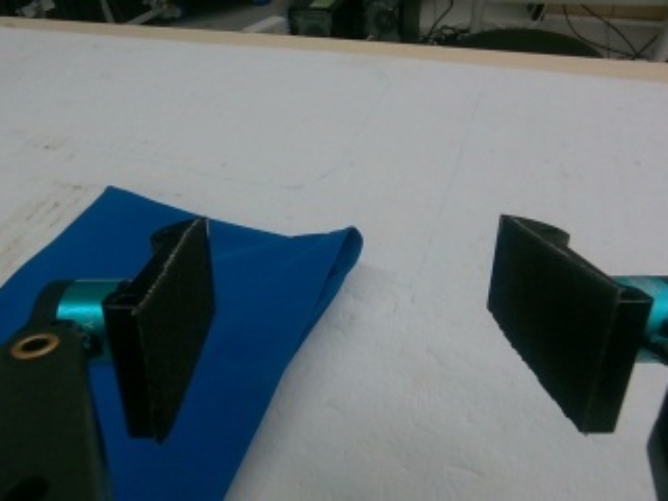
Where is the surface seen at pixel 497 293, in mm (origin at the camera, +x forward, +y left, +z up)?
(113, -40, -10)

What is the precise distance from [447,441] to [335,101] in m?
0.27

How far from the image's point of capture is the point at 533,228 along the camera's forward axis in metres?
0.10

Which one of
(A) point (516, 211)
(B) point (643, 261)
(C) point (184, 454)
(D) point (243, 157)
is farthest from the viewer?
(D) point (243, 157)

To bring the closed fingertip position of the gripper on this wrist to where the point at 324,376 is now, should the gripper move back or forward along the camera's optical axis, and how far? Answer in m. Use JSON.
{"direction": "forward", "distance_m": 0.078}

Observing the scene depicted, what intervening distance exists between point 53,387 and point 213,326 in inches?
5.90

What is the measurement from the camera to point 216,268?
229 mm

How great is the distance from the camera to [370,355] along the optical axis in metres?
0.20

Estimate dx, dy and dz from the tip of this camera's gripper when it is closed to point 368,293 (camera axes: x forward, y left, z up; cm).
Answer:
(10.7, -1.4, -1.4)

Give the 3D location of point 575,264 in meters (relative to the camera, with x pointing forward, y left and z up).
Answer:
(0.082, -0.042, -0.002)

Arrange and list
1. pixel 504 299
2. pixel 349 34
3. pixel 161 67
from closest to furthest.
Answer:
pixel 504 299 < pixel 161 67 < pixel 349 34

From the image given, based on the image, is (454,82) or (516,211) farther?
(454,82)

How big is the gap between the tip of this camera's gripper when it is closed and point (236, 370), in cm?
9.6

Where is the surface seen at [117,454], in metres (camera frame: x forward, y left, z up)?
(0.167, 0.082, -0.077)

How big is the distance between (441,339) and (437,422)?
1.49 inches

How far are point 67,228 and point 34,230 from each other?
2.9 centimetres

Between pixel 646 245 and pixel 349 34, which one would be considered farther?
pixel 349 34

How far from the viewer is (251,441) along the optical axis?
0.562 ft

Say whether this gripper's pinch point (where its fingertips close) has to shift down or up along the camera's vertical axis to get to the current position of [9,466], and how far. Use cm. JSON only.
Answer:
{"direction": "down", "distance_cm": 1.6}

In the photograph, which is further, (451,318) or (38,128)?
(38,128)

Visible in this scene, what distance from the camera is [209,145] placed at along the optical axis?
1.061ft

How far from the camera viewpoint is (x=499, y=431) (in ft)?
0.56

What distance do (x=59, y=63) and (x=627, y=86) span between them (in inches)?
20.81

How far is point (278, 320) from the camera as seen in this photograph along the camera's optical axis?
0.20 m

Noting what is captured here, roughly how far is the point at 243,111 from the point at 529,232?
11.97 inches

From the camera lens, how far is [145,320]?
7.2cm

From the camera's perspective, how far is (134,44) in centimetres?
48.4
